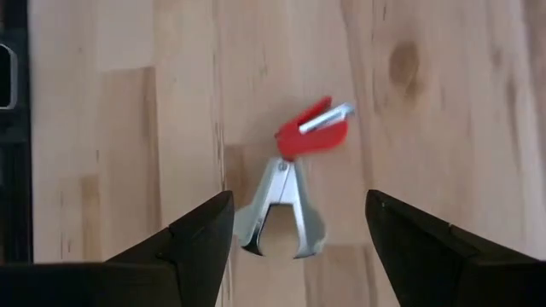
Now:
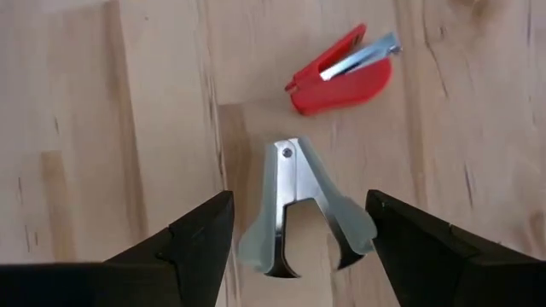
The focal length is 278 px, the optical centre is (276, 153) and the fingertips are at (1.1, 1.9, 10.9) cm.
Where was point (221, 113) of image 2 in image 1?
[226, 152]
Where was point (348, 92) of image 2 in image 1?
[318, 141]
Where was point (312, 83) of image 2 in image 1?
[293, 133]
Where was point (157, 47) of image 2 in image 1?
[181, 102]
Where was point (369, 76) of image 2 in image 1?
[332, 131]
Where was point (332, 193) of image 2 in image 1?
[306, 204]
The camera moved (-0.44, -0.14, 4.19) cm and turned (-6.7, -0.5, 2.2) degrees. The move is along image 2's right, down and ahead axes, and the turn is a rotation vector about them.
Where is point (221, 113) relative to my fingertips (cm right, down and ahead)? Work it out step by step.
In image 1: (226, 152)
Lens distortion: small
With the camera's turn undone = (226, 152) rotated by (6.7, 0.5, -2.2) degrees = (228, 121)
Shift in y = 121 - 113 = 8 px, too small to triangulate
Depth by eye ≈ 12.8 cm
Right of the camera = (x - centre x) · depth / focal length = (221 - 276) · 12.8 / 278 = -2.5 cm
Down from the camera = (y - centre y) · depth / focal length = (113 - 153) · 12.8 / 278 = -1.8 cm
Offset = (right, down, depth) - fingertips = (-2.5, -1.8, 12.8) - (1.1, 1.9, 10.9) = (-3.6, -3.7, 1.9) cm
Between the fingers? no
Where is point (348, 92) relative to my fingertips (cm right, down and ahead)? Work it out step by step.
In image 1: (318, 141)
Lens distortion: small
With the camera's turn undone = (318, 141) rotated by (6.7, 0.5, -2.2) degrees = (320, 106)
Shift in x = 320 - 348 = -28 px
Pixels from centre = 320 - 276 = 44 px
Depth = (focal length · move right - pixels from centre · move ahead) / shift = (278 · (-0.44) - 44 · 4.19) / (-28) = (-122.32 - 184.36) / (-28) = -306.68 / (-28) = 11.0 cm
Right of the camera = (x - centre x) · depth / focal length = (348 - 276) · 11.0 / 278 = 2.8 cm
Down from the camera = (y - centre y) · depth / focal length = (92 - 153) · 11.0 / 278 = -2.4 cm
Offset = (right, down, depth) - fingertips = (2.8, -2.4, 11.0) - (1.1, 1.9, 10.9) = (1.7, -4.3, 0.1) cm
Between the fingers? no
